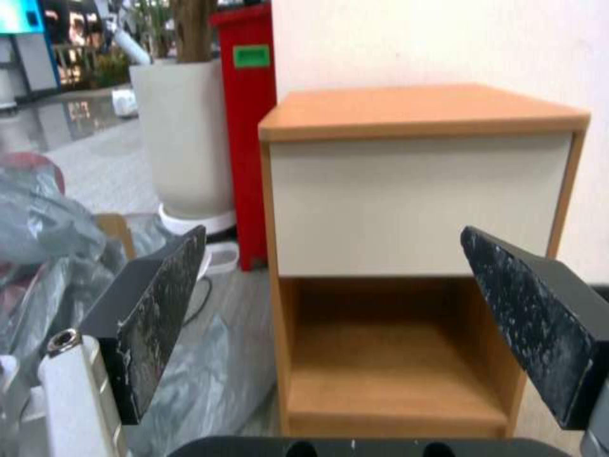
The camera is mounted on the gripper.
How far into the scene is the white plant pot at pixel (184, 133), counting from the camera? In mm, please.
951 mm

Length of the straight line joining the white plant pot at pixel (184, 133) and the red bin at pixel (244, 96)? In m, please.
0.241 m

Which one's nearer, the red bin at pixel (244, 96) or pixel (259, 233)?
the red bin at pixel (244, 96)

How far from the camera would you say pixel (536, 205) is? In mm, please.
381 mm

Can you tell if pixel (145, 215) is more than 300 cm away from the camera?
no

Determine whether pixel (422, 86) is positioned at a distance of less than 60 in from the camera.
yes

